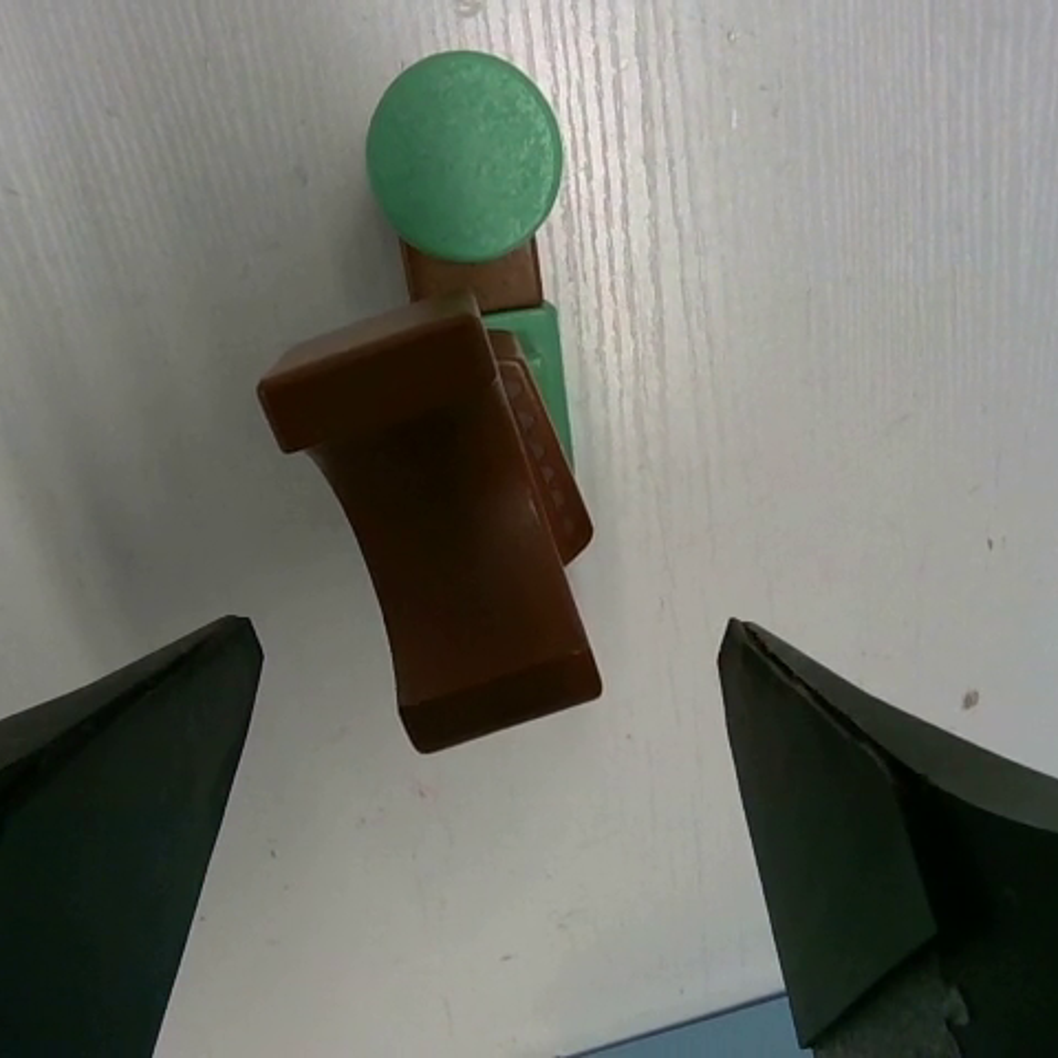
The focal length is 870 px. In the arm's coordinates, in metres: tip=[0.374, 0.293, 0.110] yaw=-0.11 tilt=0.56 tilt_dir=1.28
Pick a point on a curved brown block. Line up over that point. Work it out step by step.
Curved brown block: at (395, 402)
Spot straight below the gripper: (488, 638)
Gap right in the image ≈ -0.013 m
Gap up in the image ≈ 0.046 m
Image right, in the arm's axes = (cos(yaw), sin(yaw)) = (cos(-0.11), sin(-0.11)) = (0.994, -0.110)
Image up, in the arm's axes = (-sin(yaw), cos(yaw)) = (0.110, 0.994)
Move = gap right × image right + gap up × image up = -0.013 × (0.994, -0.110) + 0.046 × (0.110, 0.994) = (-0.008, 0.047) m
New position = tip + move = (0.374, 0.293) + (-0.008, 0.047) = (0.366, 0.340) m
Length of the move = √((-0.008)² + 0.047²) = 0.048 m
Lined up before moving (within 0.02 m)? 0.048 ≥ 0.02, so no
